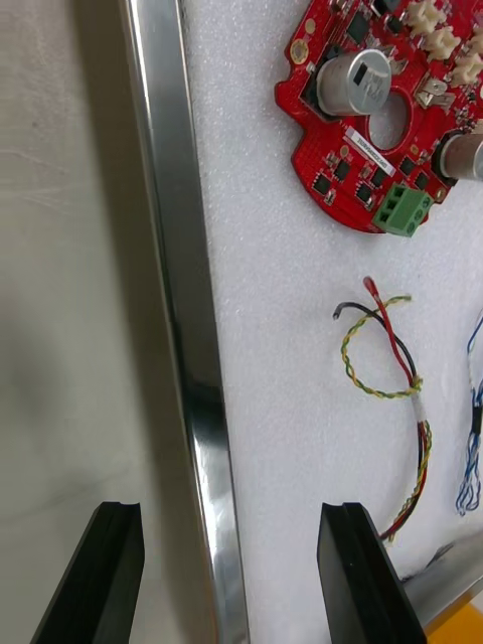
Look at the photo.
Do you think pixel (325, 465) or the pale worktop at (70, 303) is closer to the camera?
pale worktop at (70, 303)
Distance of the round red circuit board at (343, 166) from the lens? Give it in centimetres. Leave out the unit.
14.1
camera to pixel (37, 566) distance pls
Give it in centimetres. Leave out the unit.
12.9
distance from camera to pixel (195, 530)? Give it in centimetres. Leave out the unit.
16.0
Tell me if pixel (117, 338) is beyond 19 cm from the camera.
No.
